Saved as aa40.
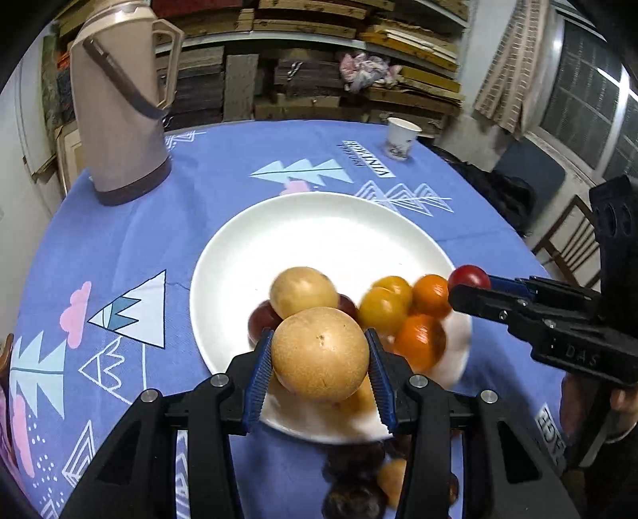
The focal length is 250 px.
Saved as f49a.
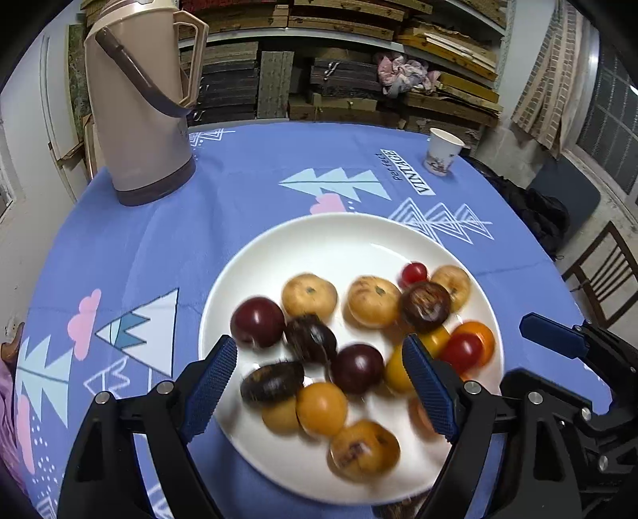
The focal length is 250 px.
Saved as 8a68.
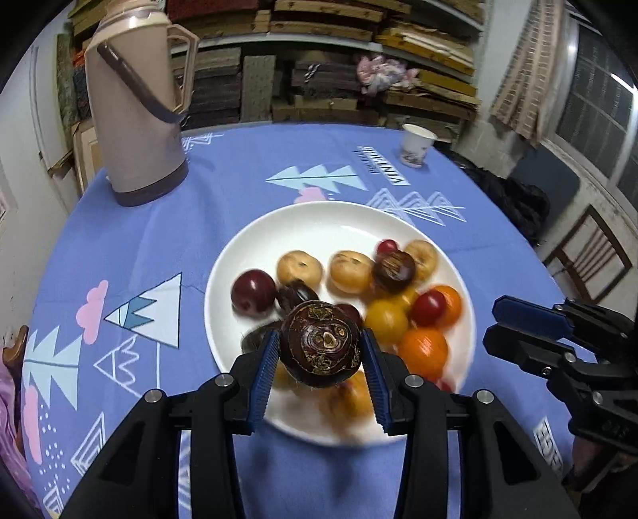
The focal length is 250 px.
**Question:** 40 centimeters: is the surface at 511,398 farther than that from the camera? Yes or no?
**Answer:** No

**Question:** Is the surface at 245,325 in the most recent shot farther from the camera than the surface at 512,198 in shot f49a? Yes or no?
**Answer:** No

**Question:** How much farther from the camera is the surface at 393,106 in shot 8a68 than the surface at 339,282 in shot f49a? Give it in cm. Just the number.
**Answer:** 89.1

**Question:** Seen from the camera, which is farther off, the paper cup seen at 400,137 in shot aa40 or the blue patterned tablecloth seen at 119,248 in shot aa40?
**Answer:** paper cup

